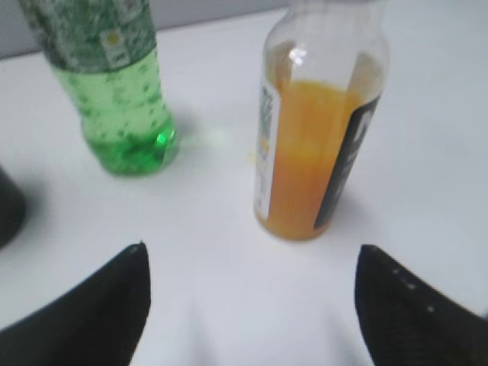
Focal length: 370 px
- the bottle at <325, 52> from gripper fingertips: 8.4 cm
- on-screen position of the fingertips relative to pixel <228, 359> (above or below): above
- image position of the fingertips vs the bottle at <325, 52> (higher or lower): lower
